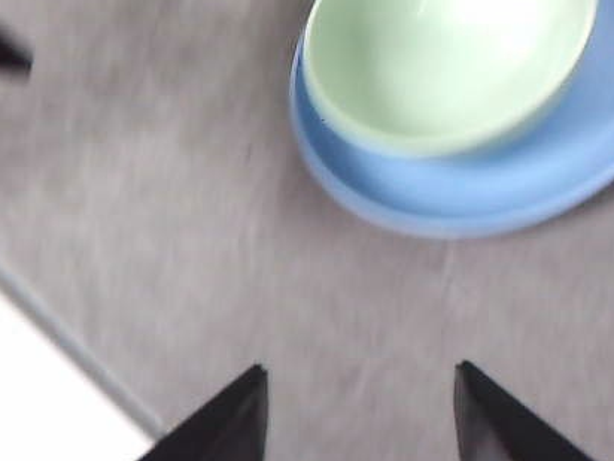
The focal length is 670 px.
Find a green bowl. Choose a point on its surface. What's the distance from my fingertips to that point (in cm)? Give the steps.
Where the fingertips would meet: pixel (363, 386), depth ≈ 12.3 cm
Green bowl: pixel (450, 24), depth ≈ 36.1 cm
Forward = object depth - fingertip depth = 36.1 - 12.3 = 23.8 cm
Right of the fingertips ≈ 4.9 cm
Down from the fingertips ≈ -13.7 cm
Total distance = √(forward² + right² + down²) = √(23.8² + 4.9² + (-13.7)²) = 27.9 cm
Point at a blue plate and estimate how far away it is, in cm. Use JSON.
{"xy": [505, 188], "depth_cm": 32.3}
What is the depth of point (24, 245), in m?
0.438
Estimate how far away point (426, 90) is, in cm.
35.7
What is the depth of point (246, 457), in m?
0.105
